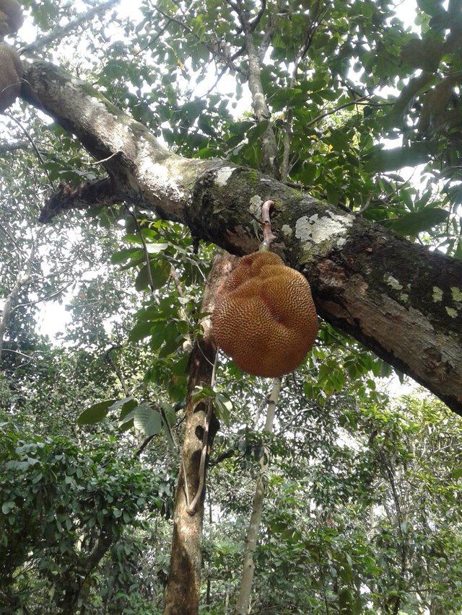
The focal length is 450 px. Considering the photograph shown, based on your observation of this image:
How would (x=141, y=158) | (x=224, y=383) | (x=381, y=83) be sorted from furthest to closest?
(x=224, y=383), (x=381, y=83), (x=141, y=158)

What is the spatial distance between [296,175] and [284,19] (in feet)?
3.14

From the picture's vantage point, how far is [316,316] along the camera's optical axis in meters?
0.89

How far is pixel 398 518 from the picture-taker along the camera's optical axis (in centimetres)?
399

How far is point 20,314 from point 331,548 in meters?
6.86

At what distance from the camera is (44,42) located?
1.96 m

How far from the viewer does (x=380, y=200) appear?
179cm

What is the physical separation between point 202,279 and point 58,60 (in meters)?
5.30

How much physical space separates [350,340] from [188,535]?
1.06 metres

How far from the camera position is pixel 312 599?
12.1ft

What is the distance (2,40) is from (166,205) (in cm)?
160

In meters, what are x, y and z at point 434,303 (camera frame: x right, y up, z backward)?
(0.30, 0.01, -0.67)

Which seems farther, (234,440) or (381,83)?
(234,440)

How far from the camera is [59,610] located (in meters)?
2.66

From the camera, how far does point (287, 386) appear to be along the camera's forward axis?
4.68m

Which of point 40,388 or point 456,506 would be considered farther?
point 40,388

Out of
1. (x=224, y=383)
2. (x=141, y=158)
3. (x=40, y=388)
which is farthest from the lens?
(x=40, y=388)

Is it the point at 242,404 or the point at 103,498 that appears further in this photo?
the point at 242,404

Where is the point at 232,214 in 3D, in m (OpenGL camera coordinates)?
(0.00, 0.22, -1.04)

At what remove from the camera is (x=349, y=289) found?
2.51 ft

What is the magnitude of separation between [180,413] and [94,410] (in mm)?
4029

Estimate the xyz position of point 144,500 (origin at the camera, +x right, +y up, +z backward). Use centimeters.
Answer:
(-52, -116, -267)

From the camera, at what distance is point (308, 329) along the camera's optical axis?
90 cm
